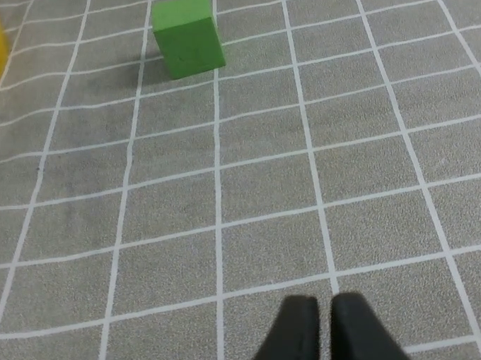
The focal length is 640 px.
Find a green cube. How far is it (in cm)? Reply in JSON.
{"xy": [186, 35], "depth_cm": 36.2}
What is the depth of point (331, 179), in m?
0.298
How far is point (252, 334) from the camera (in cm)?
24.5
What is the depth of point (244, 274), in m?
0.266
